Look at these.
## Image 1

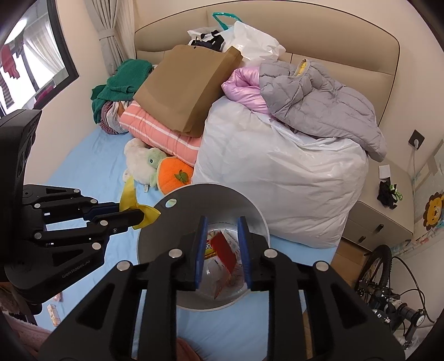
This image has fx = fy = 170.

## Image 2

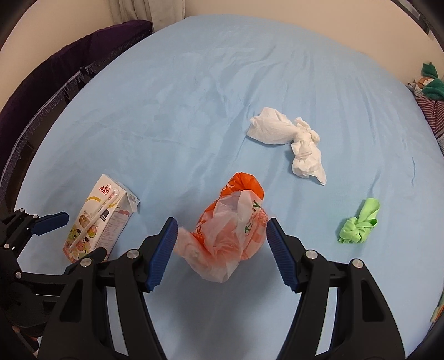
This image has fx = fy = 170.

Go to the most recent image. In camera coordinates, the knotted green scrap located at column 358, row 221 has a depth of 15.3cm.
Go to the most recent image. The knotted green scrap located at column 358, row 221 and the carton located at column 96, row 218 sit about 29.9cm from each other.
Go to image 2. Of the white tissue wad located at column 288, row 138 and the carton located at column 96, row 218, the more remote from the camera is the white tissue wad.
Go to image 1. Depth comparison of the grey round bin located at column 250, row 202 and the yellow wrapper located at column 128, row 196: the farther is the grey round bin.
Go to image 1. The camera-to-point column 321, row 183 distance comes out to 29.7cm.
